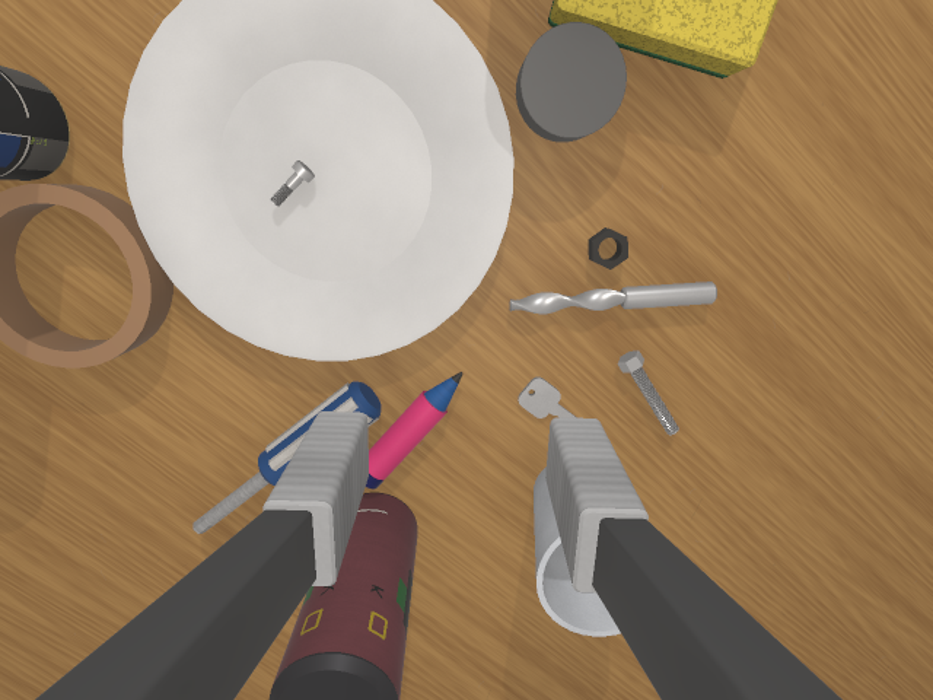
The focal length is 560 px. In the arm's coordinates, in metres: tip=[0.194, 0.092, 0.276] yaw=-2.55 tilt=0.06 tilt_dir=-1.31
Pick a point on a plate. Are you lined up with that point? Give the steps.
Plate: at (368, 149)
Where the gripper would land: (455, 293)
Error right in the picture ≈ -0.047 m
Error up in the picture ≈ 0.071 m
Picture right, in the arm's axes = (cos(yaw), sin(yaw)) = (cos(-2.55), sin(-2.55)) = (-0.830, -0.558)
Picture up, in the arm's axes = (-sin(yaw), cos(yaw)) = (0.558, -0.830)
Move = error right × picture right + error up × picture up = -0.047 × (-0.830, -0.558) + 0.071 × (0.558, -0.830) = (0.079, -0.033) m
Goal = tip + move = (0.194, 0.092) + (0.079, -0.033) = (0.273, 0.059) m
Length of the move = √(0.079² + (-0.033)²) = 0.086 m
Lined up (within 0.02 m)? 0.086 ≥ 0.02, so no
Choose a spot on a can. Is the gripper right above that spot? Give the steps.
Can: at (356, 614)
Where the gripper would land: (455, 293)
Error right in the picture ≈ -0.040 m
Error up in the picture ≈ -0.128 m
Picture right, in the arm's axes = (cos(yaw), sin(yaw)) = (cos(-2.55), sin(-2.55)) = (-0.830, -0.558)
Picture up, in the arm's axes = (-sin(yaw), cos(yaw)) = (0.558, -0.830)
Move = error right × picture right + error up × picture up = -0.040 × (-0.830, -0.558) + (-0.128) × (0.558, -0.830) = (-0.038, 0.129) m
Goal = tip + move = (0.194, 0.092) + (-0.038, 0.129) = (0.156, 0.221) m
Length of the move = √((-0.038)² + 0.129²) = 0.134 m
Lined up (within 0.02 m)? 0.134 ≥ 0.02, so no
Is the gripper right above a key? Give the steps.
Key: at (543, 400)
Where the gripper would land: (455, 293)
Error right in the picture ≈ 0.054 m
Error up in the picture ≈ -0.065 m
Picture right, in the arm's axes = (cos(yaw), sin(yaw)) = (cos(-2.55), sin(-2.55)) = (-0.830, -0.558)
Picture up, in the arm's axes = (-sin(yaw), cos(yaw)) = (0.558, -0.830)
Move = error right × picture right + error up × picture up = 0.054 × (-0.830, -0.558) + (-0.065) × (0.558, -0.830) = (-0.081, 0.024) m
Goal = tip + move = (0.194, 0.092) + (-0.081, 0.024) = (0.113, 0.116) m
Length of the move = √((-0.081)² + 0.024²) = 0.084 m
Lined up (within 0.02 m)? 0.084 ≥ 0.02, so no
